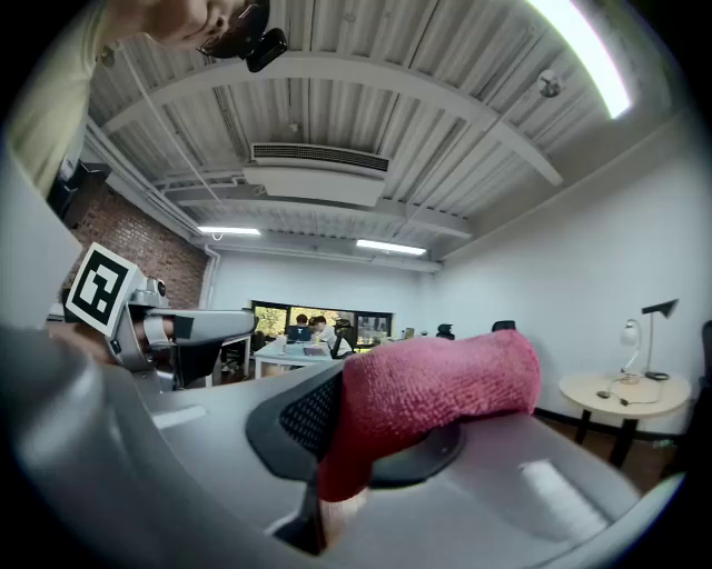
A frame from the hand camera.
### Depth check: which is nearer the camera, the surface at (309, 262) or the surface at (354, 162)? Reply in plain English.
The nearer one is the surface at (354, 162).

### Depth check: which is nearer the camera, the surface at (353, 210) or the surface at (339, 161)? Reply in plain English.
The nearer one is the surface at (339, 161).

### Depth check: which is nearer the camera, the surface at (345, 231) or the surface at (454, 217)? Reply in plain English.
The nearer one is the surface at (454, 217).

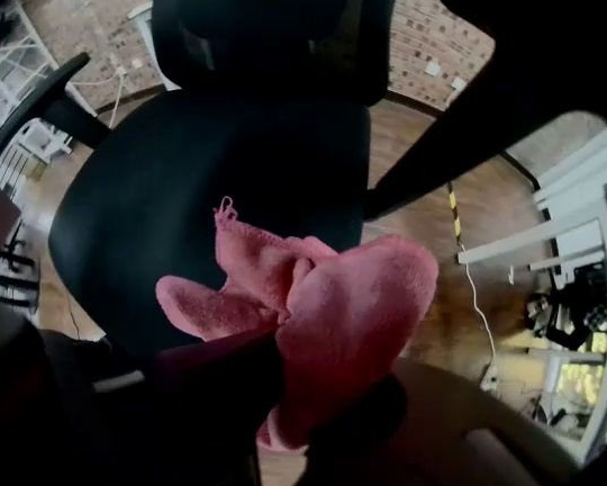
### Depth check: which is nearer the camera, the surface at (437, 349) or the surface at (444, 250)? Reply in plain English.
The nearer one is the surface at (437, 349).

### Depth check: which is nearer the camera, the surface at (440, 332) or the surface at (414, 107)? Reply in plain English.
The nearer one is the surface at (440, 332).

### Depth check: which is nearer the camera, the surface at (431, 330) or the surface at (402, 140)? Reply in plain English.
The nearer one is the surface at (431, 330).

